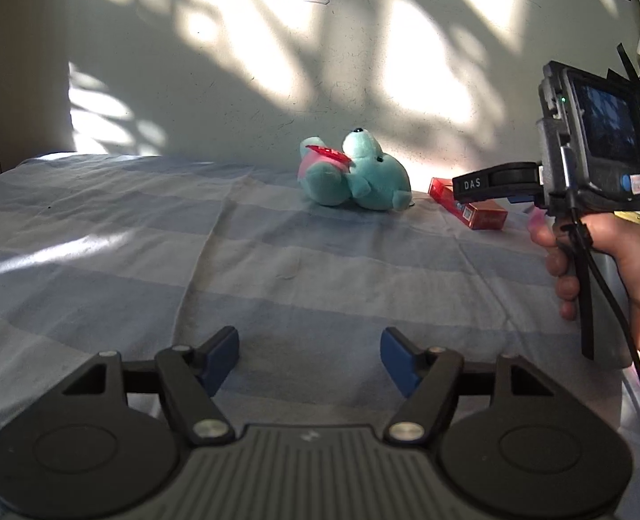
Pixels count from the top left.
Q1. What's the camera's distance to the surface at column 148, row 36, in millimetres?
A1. 290 millimetres

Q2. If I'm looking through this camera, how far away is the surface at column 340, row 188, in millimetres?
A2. 282 millimetres

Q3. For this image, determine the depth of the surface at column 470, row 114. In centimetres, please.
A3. 34.8 centimetres

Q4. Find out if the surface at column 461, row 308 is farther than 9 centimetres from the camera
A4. Yep

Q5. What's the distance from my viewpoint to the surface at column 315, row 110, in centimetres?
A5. 35.5 centimetres

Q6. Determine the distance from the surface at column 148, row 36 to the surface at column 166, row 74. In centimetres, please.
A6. 5.9 centimetres

